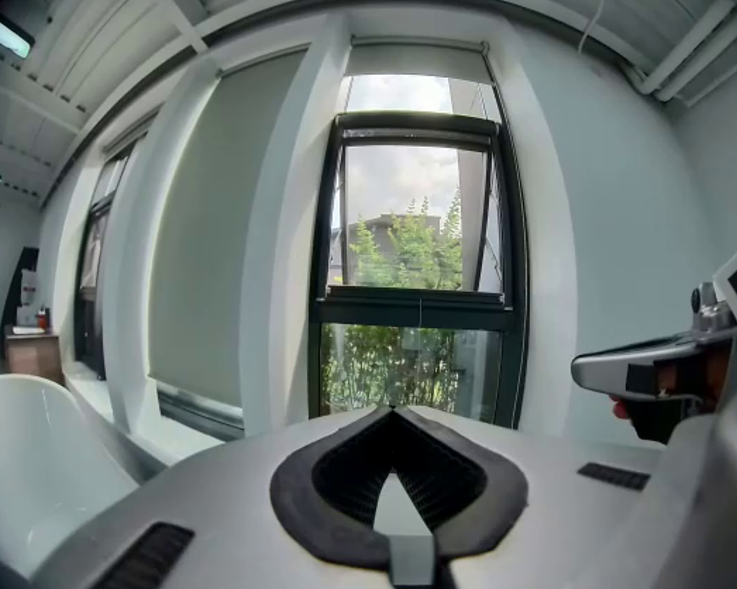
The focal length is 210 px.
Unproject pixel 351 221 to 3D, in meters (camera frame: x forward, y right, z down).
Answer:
(0.837, -0.070, -0.291)

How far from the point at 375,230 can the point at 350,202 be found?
6.53 inches

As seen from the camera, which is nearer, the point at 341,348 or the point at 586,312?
the point at 586,312

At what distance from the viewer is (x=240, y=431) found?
867 millimetres

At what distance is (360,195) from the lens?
0.841m

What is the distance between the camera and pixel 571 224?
411mm

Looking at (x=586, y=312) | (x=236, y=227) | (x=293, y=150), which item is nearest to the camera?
(x=586, y=312)

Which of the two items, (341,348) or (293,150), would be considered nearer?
(293,150)

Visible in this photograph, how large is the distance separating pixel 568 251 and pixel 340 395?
3.095ft

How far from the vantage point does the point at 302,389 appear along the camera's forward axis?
2.186 ft

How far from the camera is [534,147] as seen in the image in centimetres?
52.9

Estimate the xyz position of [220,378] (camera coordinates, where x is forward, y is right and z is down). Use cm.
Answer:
(70.4, -56.6, 31.0)

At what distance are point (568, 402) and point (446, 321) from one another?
1.465 ft

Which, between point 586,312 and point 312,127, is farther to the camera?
point 312,127

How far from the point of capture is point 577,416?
14.42 inches

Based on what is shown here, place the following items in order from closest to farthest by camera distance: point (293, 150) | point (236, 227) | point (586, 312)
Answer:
point (586, 312) → point (293, 150) → point (236, 227)

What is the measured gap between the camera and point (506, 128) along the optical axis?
67.7 centimetres

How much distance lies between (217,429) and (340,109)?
166.3cm

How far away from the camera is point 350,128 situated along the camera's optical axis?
807 millimetres

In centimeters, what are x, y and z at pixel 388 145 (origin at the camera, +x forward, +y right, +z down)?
(84.1, 7.5, -66.1)

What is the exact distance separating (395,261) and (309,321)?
387 mm

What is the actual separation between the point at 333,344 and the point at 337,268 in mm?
306

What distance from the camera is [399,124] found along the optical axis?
2.535 feet
